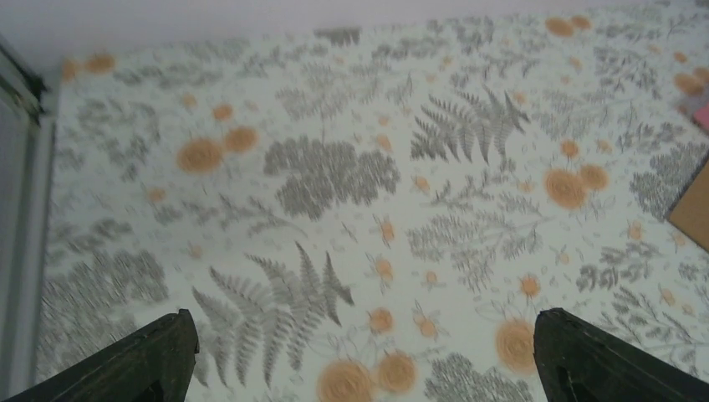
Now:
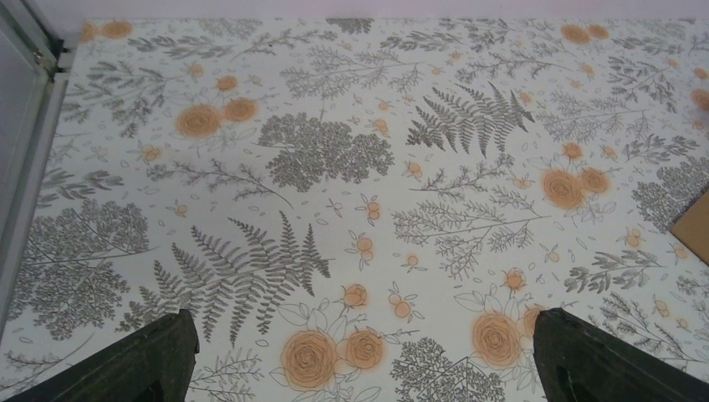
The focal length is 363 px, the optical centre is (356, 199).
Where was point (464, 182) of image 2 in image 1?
[471, 191]
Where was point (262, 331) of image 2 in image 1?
[295, 366]
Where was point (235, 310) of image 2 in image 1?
[265, 348]
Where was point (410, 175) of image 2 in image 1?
[418, 190]
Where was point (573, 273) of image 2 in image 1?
[583, 271]
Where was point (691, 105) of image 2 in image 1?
[674, 91]
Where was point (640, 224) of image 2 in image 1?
[640, 215]
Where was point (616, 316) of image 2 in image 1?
[627, 310]
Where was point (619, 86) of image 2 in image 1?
[606, 77]
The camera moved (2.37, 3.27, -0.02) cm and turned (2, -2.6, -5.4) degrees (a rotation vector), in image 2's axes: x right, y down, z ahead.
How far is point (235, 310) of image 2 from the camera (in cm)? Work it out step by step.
In image 1: (265, 348)
Lens distortion: small
With the camera's turn undone = (265, 348) rotated by (-2, 2.6, 5.4) degrees = (267, 353)
Shift in y = 353 - 310 = 43 px
Pixels from centre = 353 - 199 = 154 px
Depth = (focal length × move down - pixels from centre × move ahead) / shift = (363 × 3.27 - 154 × (-0.02)) / 43 = (1187.01 - (-3.08)) / 43 = 1190.09 / 43 = 27.7 cm
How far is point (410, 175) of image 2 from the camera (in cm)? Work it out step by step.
In image 1: (418, 190)
Lens distortion: small
With the camera's turn undone = (418, 190) rotated by (-2, 2.6, 5.4) degrees = (435, 209)
Shift in y = 209 - 175 = 34 px
Pixels from centre = 209 - 199 = 10 px
Depth = (focal length × move down - pixels from centre × move ahead) / shift = (363 × 3.27 - 10 × (-0.02)) / 34 = (1187.01 - (-0.2)) / 34 = 1187.21 / 34 = 34.9 cm
